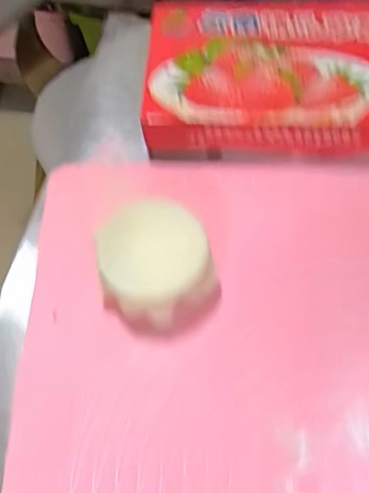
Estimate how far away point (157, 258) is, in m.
0.304
